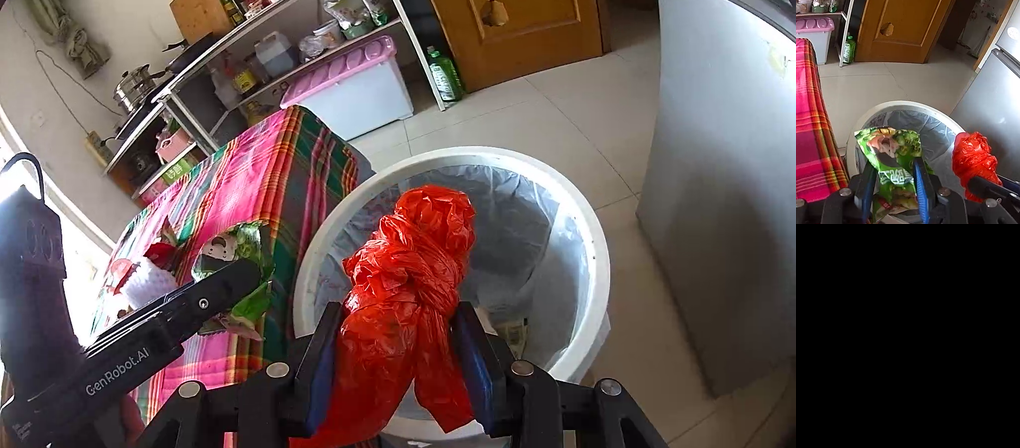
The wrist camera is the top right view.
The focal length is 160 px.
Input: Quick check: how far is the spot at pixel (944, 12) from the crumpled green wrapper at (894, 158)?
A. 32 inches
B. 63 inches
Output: B.
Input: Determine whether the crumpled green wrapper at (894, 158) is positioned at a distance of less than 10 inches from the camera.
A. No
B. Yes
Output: B.
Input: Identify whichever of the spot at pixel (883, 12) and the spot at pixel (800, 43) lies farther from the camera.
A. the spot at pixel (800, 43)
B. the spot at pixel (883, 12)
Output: B.
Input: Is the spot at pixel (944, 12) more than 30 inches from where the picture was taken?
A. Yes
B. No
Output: A.
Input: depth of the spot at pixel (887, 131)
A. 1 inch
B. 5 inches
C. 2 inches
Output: B.
